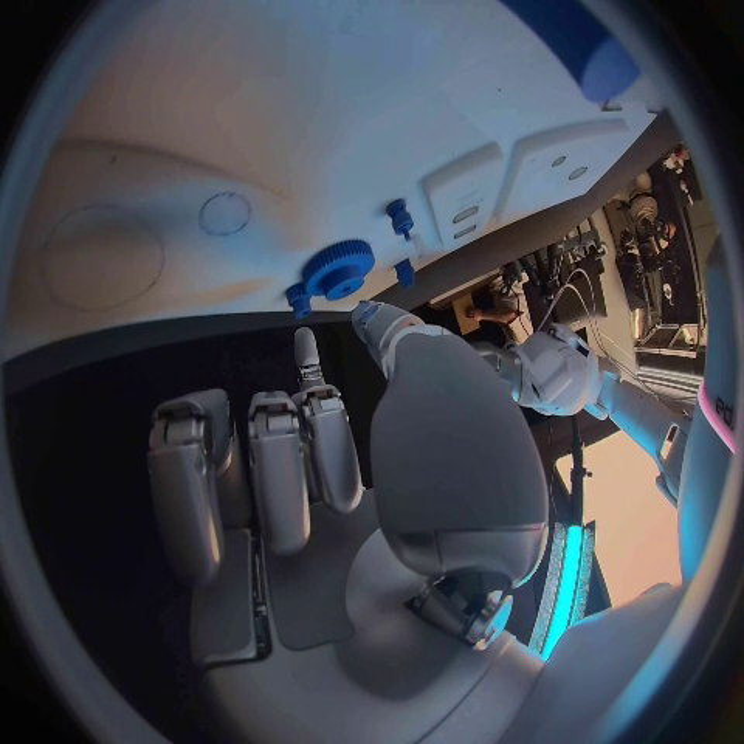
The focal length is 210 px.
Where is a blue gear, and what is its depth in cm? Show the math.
Position in the image: (340, 270)
Endpoints: (305, 288), (372, 254)
Span in pixels = sqrt((372 - 305)^2 + (288 - 254)^2) = 75 px
Actual span ≈ 5.7 cm
Distance = focal length * actual span / span in pixels = 210 * 5.7 / 75 = 16.0 cm
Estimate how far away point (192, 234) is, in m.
0.067
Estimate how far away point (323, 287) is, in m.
0.164
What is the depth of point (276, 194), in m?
0.076
